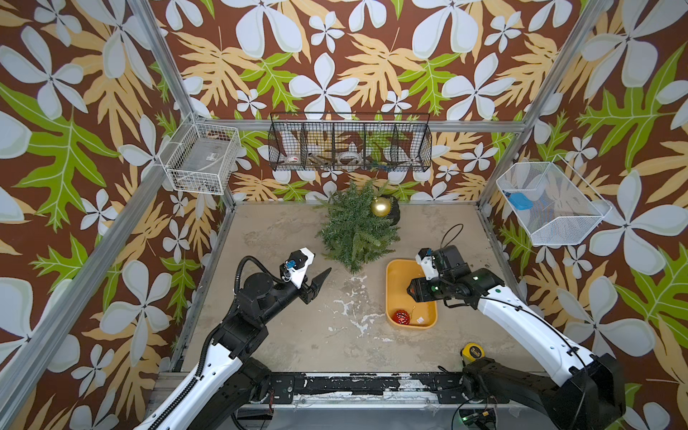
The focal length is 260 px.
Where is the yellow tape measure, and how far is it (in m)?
(471, 351), 0.802 m
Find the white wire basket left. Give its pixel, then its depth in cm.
(200, 157), 87.0 cm
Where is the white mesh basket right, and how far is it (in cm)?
(565, 211), 79.2 cm
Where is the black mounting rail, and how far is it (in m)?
(439, 386), 0.757 m
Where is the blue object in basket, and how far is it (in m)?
(519, 199), 0.877 m
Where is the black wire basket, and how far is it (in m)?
(383, 142), 0.991 m
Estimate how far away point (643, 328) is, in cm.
57.6
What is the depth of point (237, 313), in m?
0.563
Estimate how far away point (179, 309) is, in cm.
88.6
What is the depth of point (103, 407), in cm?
58.9
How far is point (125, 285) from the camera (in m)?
0.656
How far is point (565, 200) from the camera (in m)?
0.790
